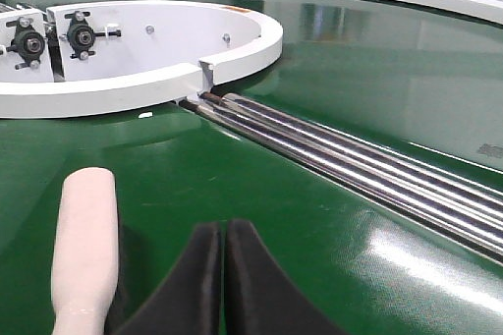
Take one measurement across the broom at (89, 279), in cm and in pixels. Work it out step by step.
Real size: about 3.9 cm
Endpoints: (51, 275), (117, 283)
Size in the image = sqrt((117 - 51)^2 + (283 - 275)^2) = 66 px
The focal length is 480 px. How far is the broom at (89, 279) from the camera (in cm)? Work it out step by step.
Distance from the camera = focal length * real size / size in the image = 480 * 3.9 / 66 = 28.4 cm
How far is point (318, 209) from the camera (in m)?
0.418
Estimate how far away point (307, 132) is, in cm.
56.0
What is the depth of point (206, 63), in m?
0.680
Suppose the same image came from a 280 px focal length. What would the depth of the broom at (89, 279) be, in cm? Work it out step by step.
Distance from the camera = focal length * real size / size in the image = 280 * 3.9 / 66 = 16.5 cm
